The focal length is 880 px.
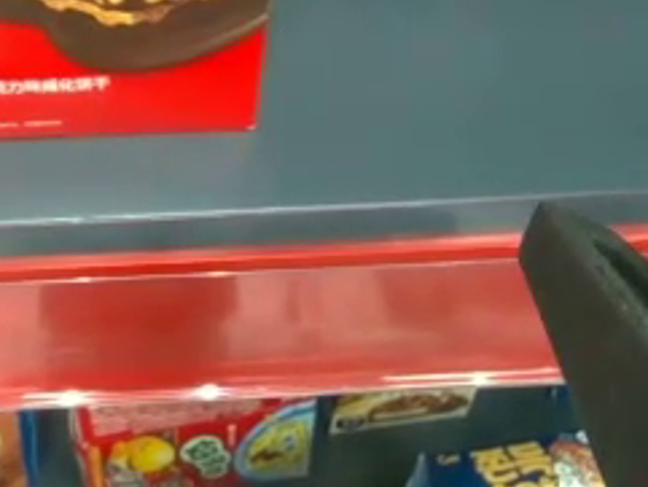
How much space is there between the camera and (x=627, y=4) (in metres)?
0.290

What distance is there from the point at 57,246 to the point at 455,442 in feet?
1.486

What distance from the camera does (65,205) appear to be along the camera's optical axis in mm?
206

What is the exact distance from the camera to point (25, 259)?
0.199 meters

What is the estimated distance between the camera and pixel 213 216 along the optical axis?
0.695 ft

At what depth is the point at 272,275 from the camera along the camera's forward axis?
212 millimetres

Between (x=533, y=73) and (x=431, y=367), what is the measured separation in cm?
8.8

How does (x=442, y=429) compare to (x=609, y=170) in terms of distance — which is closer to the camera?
(x=609, y=170)

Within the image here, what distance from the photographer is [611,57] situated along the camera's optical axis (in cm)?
27.2

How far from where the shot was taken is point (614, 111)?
0.842 feet

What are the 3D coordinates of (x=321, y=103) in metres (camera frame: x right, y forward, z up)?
(-0.002, 0.243, 0.037)

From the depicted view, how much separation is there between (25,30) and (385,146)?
95mm

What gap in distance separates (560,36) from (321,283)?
0.371 ft

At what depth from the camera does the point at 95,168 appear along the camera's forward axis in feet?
0.710

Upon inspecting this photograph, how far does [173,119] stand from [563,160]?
0.323 ft

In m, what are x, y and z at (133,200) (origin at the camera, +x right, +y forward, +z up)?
(-0.047, 0.211, 0.010)

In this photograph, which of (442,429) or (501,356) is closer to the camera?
(501,356)

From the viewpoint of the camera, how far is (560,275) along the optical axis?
127 mm

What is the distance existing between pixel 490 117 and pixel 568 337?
13.3 centimetres

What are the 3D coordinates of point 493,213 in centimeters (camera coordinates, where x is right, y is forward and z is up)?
(3.9, 22.9, 0.7)
